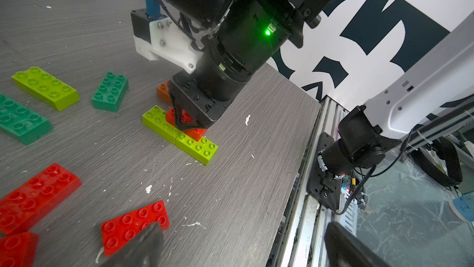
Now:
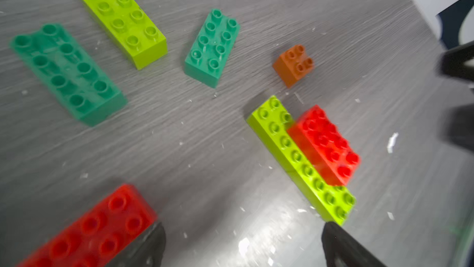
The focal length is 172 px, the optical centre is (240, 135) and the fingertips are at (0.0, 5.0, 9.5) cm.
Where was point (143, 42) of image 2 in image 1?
[61, 93]
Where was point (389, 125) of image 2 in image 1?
[244, 111]
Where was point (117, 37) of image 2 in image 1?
[42, 94]
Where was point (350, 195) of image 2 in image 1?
[213, 144]
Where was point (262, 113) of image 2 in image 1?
[147, 115]
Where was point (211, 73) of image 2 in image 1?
[110, 102]
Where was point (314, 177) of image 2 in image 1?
[186, 139]
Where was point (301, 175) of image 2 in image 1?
[179, 139]
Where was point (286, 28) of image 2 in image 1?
[164, 75]
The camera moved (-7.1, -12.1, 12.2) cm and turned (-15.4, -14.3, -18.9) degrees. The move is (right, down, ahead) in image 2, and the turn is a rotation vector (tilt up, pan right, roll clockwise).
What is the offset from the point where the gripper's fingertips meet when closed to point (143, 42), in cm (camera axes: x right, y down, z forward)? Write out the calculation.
Same point in image 1: (61, 93)
Lens distortion: small
Without the rotation = (61, 93) rotated by (15.4, 14.3, 18.9) degrees = (143, 5)
Parallax in y = 5 − 42 = -37 px
Pixels from centre = 5 − 135 = -130 px
Depth = (focal length × move down − pixels from centre × move ahead) / parallax = (172 × (-12.1) − (-130) × 12.2) / (-37) = (-2081.2 − (-1586)) / (-37) = -495.2 / (-37) = 13.4 cm
Right of the camera ≈ -7.5 cm
Down from the camera ≈ -6.8 cm
Offset = (right, down, depth) − fingertips = (-7.5, -6.8, 13.4) − (0.0, 5.0, 9.5) = (-7.5, -11.8, 3.9) cm
Is that point where the fingertips would close? no
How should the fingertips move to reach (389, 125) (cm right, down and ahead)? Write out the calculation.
Same point in image 1: (244, 111)
Lens distortion: small
Without the rotation = (244, 111) rotated by (15.4, 14.3, 18.9) degrees = (307, 70)
Parallax in x = 307 − 389 = -82 px
Pixels from centre = 307 − 240 = 67 px
Depth = (focal length × move right − pixels from centre × move ahead) / parallax = (172 × (-7.1) − 67 × 12.2) / (-82) = (-1221.2 − 817.4) / (-82) = -2038.6 / (-82) = 24.9 cm
Right of the camera = (x − centre x) × depth / focal length = (389 − 240) × 24.9 / 172 = 21.6 cm
Down from the camera = (y − centre y) × depth / focal length = (125 − 135) × 24.9 / 172 = -1.4 cm
Offset = (right, down, depth) − fingertips = (21.6, -1.4, 24.9) − (0.0, 5.0, 9.5) = (21.6, -6.4, 15.4) cm
Is that point where the fingertips would close? no
